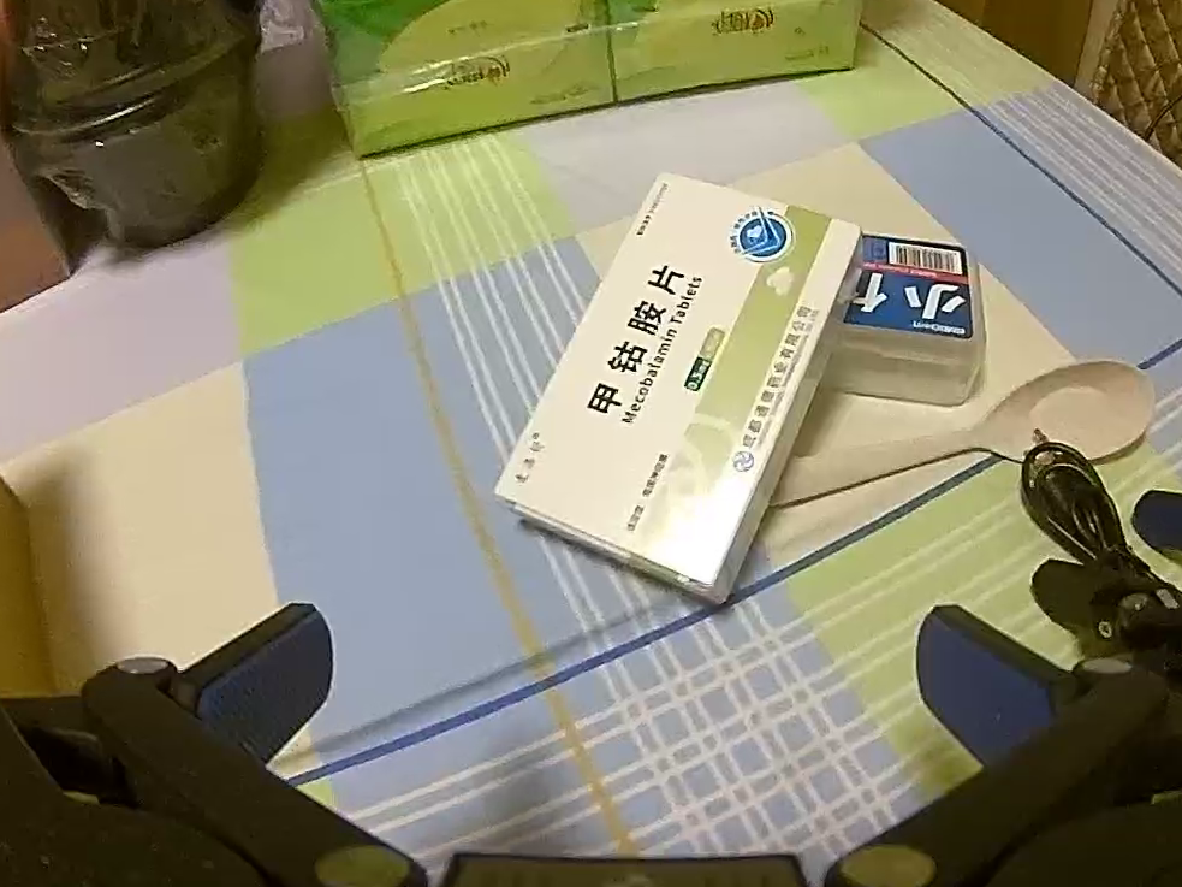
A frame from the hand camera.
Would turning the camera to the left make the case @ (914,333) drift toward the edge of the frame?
yes
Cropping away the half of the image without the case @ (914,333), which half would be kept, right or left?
right
